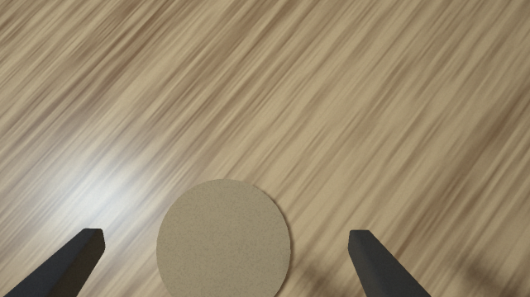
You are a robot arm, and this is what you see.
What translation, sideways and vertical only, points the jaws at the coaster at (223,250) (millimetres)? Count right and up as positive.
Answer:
(-9, -76)
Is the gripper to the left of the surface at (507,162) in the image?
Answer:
yes
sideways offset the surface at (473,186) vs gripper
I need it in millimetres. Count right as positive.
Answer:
164
